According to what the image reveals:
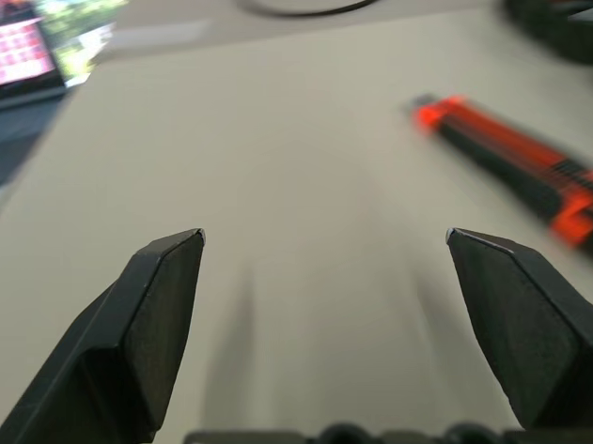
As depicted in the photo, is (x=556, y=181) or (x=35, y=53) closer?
(x=556, y=181)

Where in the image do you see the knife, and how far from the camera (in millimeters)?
(514, 169), 167 millimeters

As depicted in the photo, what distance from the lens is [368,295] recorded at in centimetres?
14.3

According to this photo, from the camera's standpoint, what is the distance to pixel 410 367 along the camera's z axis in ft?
0.40

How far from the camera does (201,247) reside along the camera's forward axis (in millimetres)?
106

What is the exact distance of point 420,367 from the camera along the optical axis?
0.399ft

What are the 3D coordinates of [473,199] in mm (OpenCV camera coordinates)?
(81, -10, 170)

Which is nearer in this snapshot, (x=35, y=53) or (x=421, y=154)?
(x=421, y=154)

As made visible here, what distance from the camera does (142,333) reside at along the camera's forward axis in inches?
2.49

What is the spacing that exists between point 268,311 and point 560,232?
121mm

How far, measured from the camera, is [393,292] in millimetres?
142

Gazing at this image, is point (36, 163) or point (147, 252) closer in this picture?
point (147, 252)

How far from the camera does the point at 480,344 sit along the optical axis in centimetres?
8.5

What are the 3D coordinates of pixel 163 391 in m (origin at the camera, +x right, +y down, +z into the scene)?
(-0.026, 0.033, 0.071)

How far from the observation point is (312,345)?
0.13 meters

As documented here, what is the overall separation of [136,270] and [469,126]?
18.1cm

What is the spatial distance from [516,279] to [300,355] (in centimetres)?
8.0

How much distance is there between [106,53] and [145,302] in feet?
1.25
